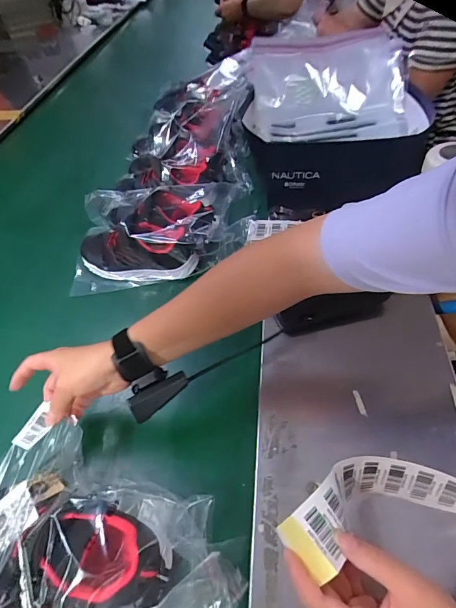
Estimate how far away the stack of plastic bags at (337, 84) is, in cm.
75.7
